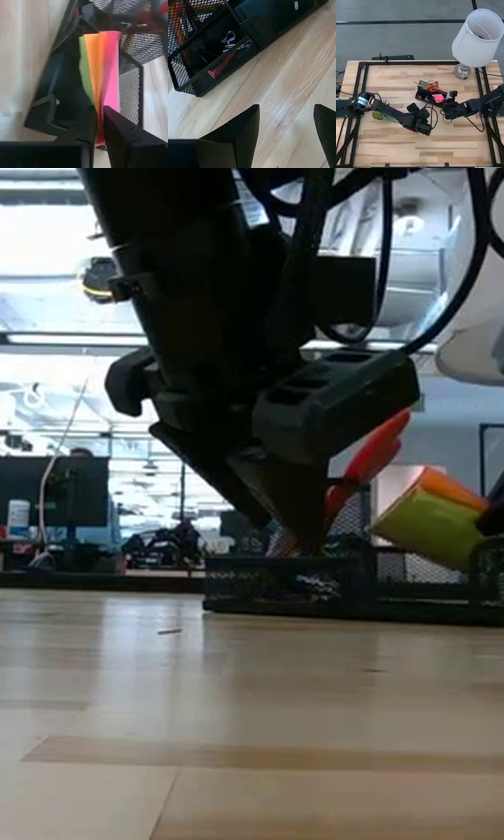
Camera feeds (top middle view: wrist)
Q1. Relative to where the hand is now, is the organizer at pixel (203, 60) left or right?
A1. My answer: left.

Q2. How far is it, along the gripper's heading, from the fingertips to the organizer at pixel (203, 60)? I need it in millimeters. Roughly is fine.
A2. It's 103 mm.

